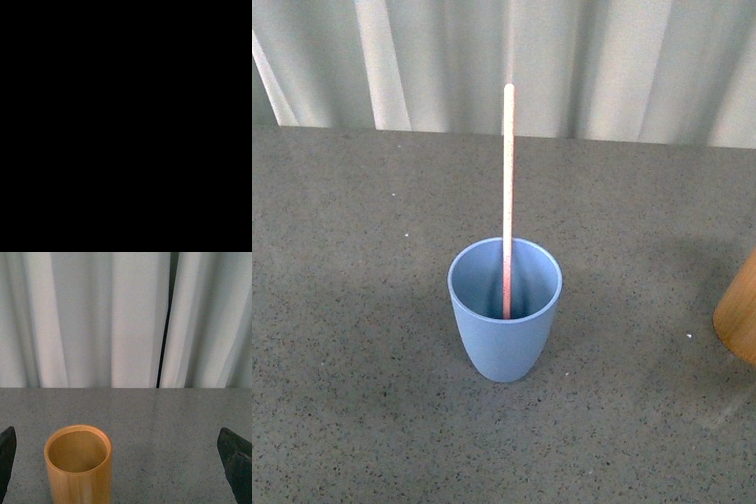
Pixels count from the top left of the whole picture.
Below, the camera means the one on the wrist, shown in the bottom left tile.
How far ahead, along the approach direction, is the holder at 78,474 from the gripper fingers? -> That'd be 0.101 m.
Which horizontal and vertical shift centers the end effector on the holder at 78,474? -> Move 0.023 m left and 0.151 m down.
